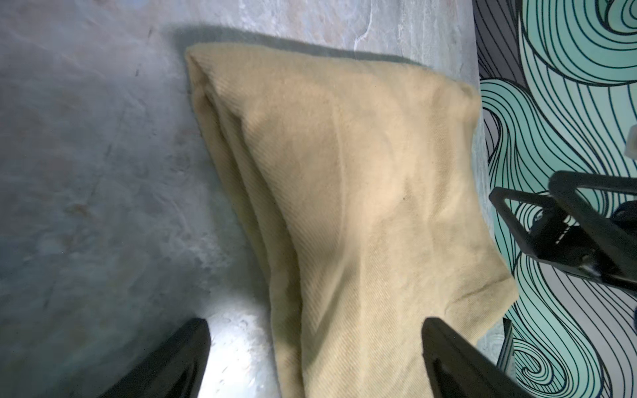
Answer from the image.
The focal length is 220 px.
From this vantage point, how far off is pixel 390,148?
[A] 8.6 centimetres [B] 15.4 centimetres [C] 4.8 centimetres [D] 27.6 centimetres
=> [B] 15.4 centimetres
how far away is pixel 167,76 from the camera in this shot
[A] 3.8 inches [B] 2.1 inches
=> [A] 3.8 inches
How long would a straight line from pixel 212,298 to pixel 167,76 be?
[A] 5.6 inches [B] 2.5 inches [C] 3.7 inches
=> [C] 3.7 inches
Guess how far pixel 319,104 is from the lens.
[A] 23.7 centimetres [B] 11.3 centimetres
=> [B] 11.3 centimetres
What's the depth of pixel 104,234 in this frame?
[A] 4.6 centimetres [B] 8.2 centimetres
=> [B] 8.2 centimetres
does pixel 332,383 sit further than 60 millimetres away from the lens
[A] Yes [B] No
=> [A] Yes
